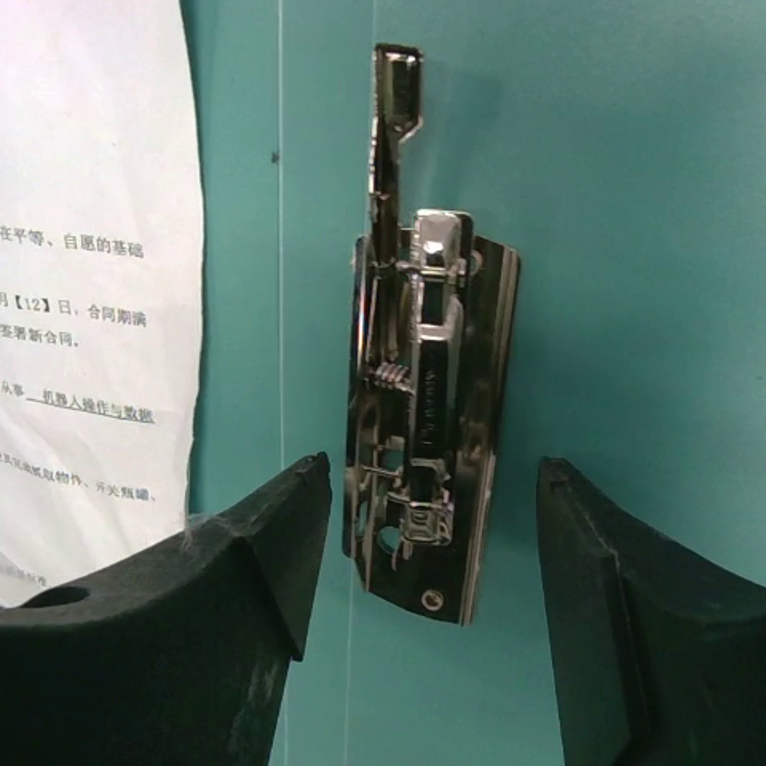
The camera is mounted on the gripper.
Report fingertip-to-metal clip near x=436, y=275 range. A rough figure will do.
42 millimeters
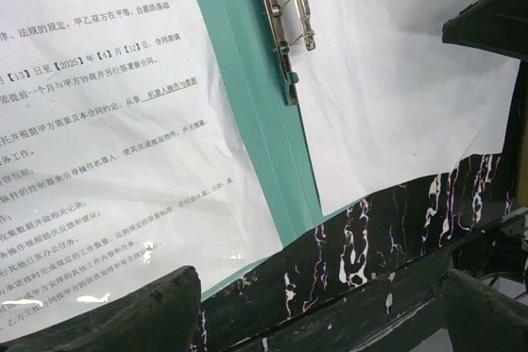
Report fingertip-to-sheet near x=98, y=192 range. A rough figure will do.
159 millimeters
